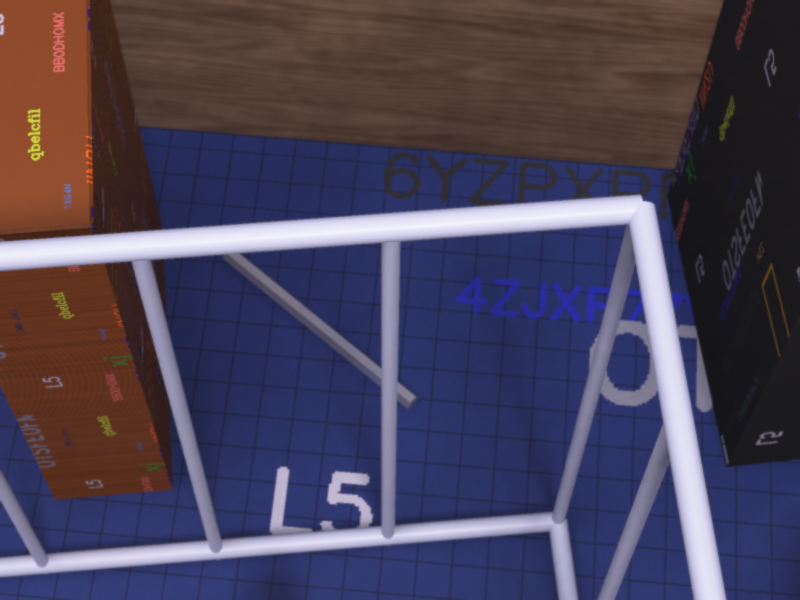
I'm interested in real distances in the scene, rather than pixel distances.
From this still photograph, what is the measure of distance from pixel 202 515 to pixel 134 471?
0.038 m

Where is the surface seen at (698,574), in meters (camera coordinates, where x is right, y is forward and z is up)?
(0.056, 0.324, -0.051)

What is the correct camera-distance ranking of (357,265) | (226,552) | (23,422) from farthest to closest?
1. (357,265)
2. (226,552)
3. (23,422)

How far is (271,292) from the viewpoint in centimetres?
56.9

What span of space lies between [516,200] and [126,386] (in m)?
0.176

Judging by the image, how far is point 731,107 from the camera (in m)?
0.496

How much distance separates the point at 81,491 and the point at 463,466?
0.392 feet

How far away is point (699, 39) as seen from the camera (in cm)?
138.0

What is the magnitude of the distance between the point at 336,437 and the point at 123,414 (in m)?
0.087

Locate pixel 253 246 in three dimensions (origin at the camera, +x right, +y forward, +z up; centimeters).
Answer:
(-3.0, 35.6, 1.1)

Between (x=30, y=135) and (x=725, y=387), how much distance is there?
24.0 centimetres

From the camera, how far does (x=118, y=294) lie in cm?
43.2

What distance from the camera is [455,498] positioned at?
54.1 cm

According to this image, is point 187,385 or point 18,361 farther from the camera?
point 187,385

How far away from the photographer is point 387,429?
1.481 feet

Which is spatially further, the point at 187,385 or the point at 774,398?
the point at 187,385

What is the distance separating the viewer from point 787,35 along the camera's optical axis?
1.431ft

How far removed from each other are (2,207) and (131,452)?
0.136 metres

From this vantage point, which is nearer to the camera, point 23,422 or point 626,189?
point 23,422

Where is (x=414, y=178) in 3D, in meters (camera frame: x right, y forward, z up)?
(0.005, 0.594, 0.042)

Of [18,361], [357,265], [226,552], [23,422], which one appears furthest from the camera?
[357,265]

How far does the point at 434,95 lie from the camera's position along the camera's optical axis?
4.439ft

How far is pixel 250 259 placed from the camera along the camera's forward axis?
1.900 feet
